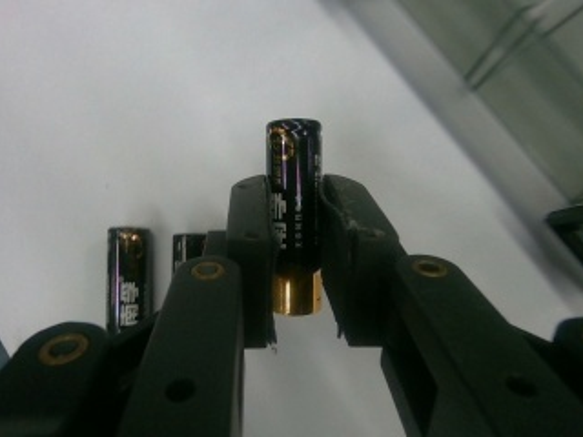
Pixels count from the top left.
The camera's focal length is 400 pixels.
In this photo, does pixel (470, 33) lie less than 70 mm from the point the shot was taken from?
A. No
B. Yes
A
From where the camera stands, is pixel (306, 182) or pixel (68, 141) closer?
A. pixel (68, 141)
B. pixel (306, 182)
B
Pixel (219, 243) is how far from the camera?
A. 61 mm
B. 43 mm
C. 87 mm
C
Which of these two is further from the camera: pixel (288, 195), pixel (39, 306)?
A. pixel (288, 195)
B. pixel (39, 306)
B
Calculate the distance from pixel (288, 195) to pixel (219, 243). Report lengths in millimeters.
20 mm
